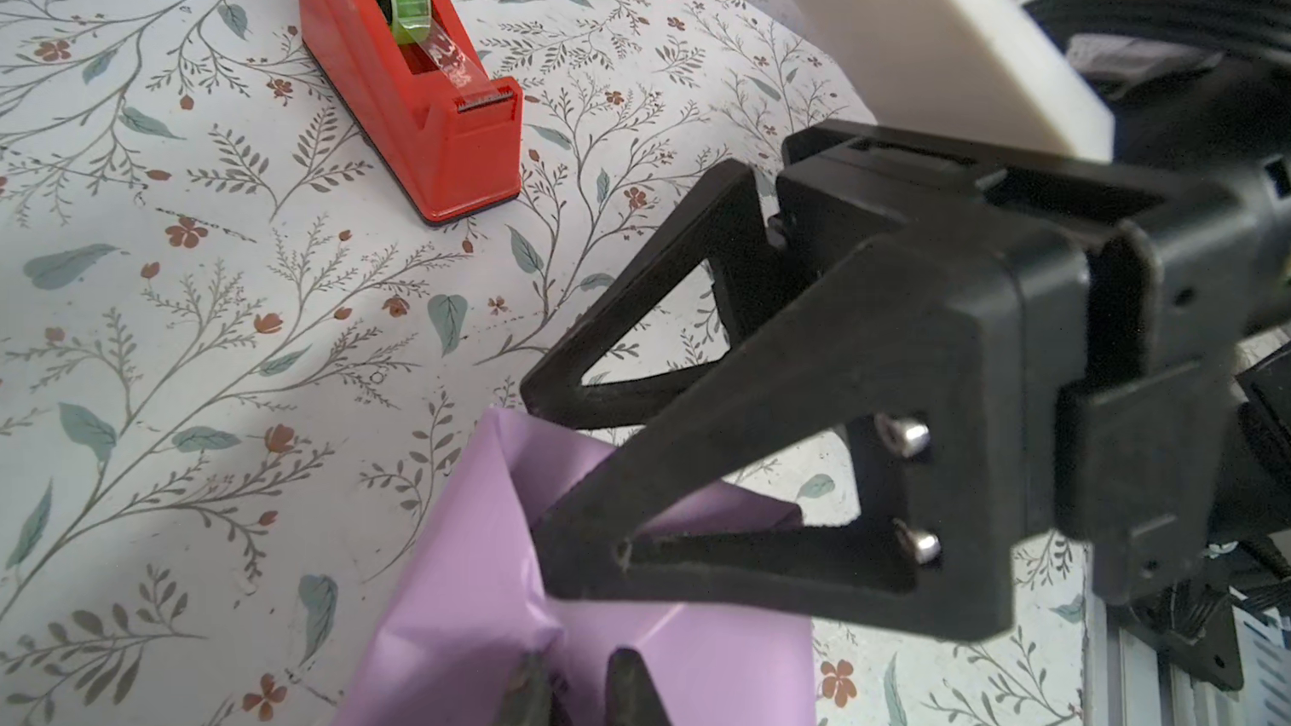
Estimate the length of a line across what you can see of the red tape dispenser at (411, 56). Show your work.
True size ~ 7.6 cm
Opposite edges: (344, 101), (461, 23)
Apparent size = sqrt((461 - 344)**2 + (101 - 23)**2) = 141 px
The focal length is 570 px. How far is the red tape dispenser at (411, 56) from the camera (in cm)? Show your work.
Distance from the camera = focal length * true size / apparent size = 570 * 7.6 / 141 = 30.7 cm
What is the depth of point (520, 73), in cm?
39.4
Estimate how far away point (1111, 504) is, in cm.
8.3
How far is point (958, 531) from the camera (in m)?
0.088
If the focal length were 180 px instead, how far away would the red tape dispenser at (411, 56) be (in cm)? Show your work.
Distance from the camera = focal length * true size / apparent size = 180 * 7.6 / 141 = 9.7 cm
